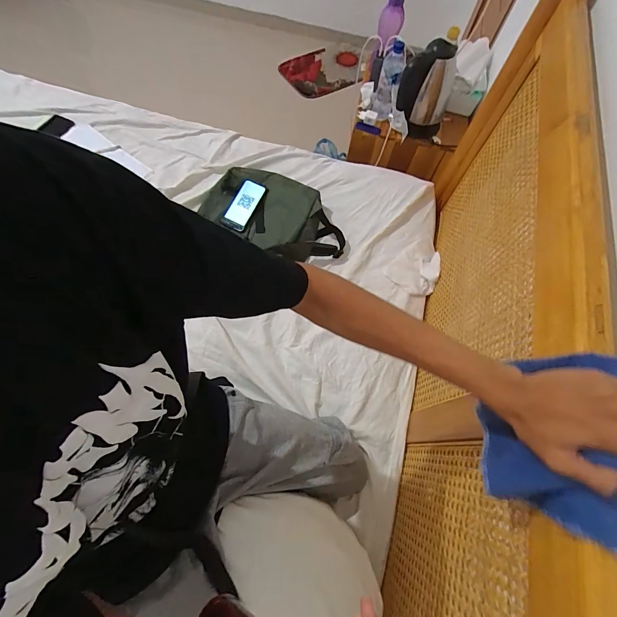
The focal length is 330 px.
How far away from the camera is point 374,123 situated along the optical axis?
3.683 ft

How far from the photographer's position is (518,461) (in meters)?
0.317

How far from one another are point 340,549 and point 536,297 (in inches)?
20.24

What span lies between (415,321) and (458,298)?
0.433 metres

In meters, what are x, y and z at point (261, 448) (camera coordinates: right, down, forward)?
(-0.089, 0.263, 0.614)

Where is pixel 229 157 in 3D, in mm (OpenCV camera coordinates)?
(-264, -505, 1094)

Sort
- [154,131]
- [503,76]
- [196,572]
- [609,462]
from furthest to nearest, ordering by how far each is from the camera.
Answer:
1. [154,131]
2. [503,76]
3. [196,572]
4. [609,462]

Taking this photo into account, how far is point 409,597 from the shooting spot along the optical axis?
21.11 inches

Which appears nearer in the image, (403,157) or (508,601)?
(508,601)

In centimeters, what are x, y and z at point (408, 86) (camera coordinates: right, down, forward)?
(30.1, -67.0, 98.6)

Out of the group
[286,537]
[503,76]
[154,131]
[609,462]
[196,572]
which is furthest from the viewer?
[154,131]

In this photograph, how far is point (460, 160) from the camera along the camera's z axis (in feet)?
3.167

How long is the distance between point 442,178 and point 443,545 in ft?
3.216

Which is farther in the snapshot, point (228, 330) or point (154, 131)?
point (154, 131)

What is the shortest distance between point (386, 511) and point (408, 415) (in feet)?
0.691

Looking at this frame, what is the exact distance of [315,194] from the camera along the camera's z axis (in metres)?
0.956

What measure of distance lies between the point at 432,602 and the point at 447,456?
0.650ft

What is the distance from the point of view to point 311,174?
106.6cm

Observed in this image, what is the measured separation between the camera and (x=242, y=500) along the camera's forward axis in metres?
0.589

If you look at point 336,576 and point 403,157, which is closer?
point 336,576

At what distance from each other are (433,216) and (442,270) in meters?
0.242

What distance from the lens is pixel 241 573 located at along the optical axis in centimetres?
51.2

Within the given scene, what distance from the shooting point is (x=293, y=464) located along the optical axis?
618 millimetres
